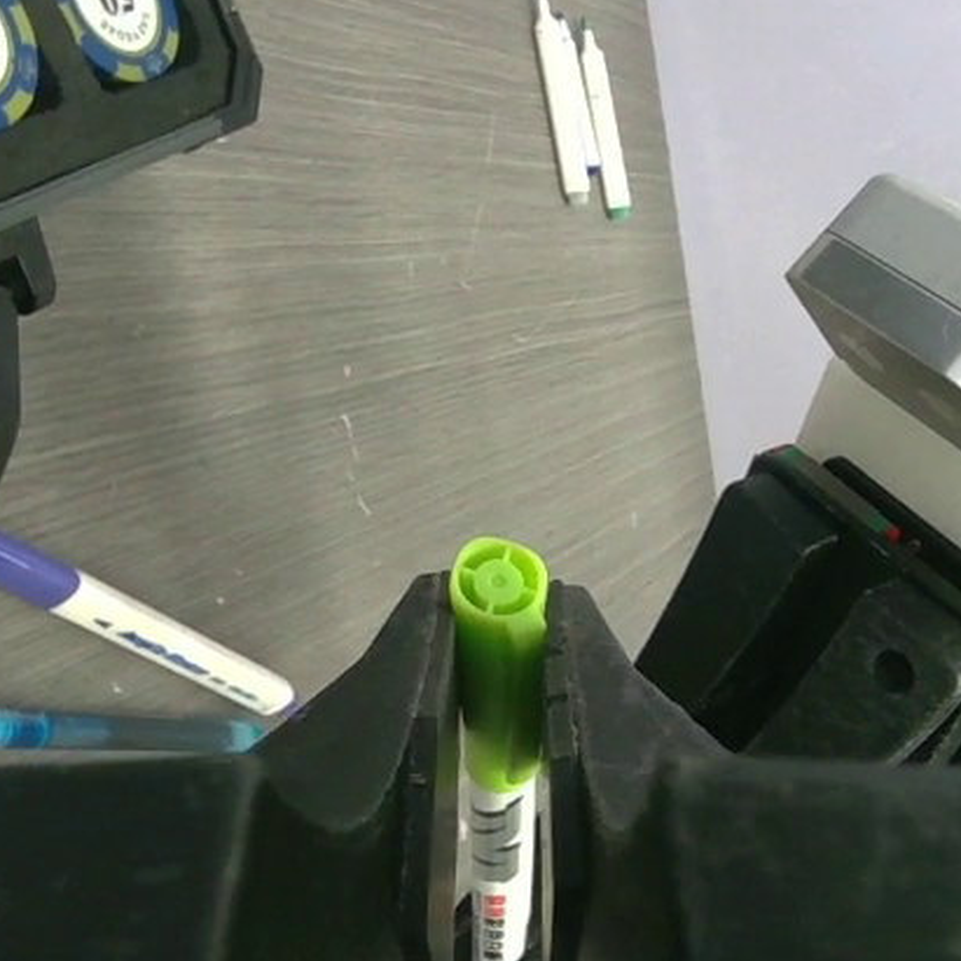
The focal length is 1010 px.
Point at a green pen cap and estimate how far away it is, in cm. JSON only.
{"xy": [501, 569], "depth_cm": 12.3}
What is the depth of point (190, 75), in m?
0.253
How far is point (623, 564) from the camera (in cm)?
57.1
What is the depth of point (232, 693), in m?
0.309
